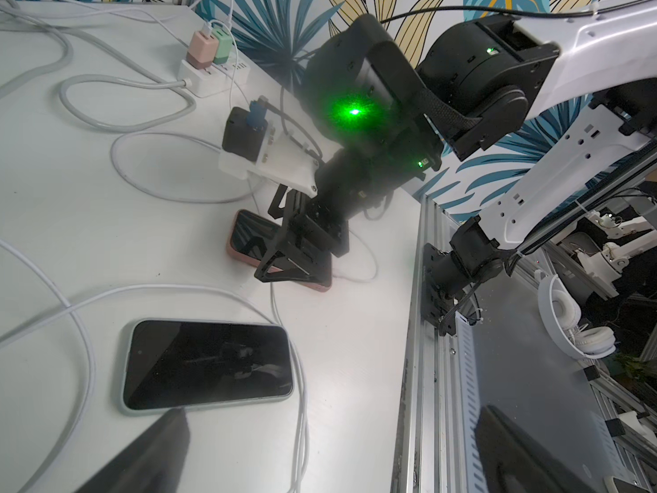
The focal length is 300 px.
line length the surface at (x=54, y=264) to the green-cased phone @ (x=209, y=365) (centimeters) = 15.7
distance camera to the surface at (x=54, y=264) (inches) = 10.4
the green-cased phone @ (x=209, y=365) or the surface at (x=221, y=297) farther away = surface at (x=221, y=297)
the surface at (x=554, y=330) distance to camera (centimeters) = 70.3
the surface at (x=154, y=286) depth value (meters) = 0.297
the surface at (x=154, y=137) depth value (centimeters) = 41.0
